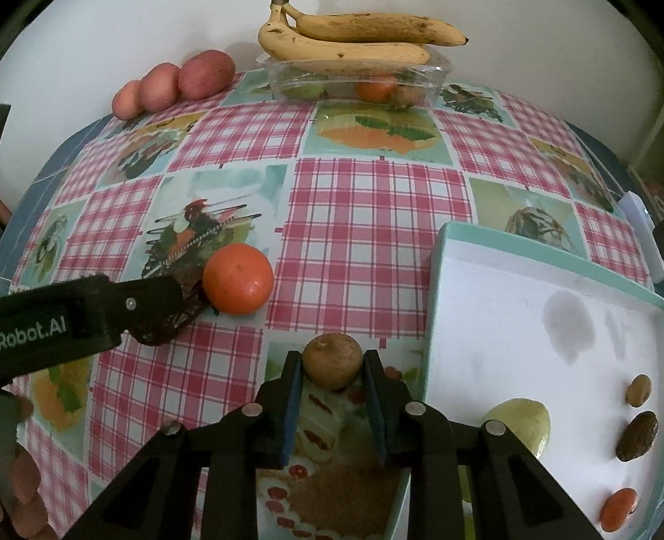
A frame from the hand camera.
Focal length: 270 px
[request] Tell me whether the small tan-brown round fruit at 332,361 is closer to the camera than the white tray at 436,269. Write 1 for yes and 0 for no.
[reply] 1
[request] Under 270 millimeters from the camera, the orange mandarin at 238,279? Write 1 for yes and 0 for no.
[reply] 1
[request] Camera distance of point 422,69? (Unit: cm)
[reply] about 18.3 centimeters
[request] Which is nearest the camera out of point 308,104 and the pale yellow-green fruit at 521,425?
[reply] the pale yellow-green fruit at 521,425
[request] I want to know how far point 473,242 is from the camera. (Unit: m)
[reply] about 0.132 meters
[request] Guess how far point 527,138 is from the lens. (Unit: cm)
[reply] about 22.5 centimeters
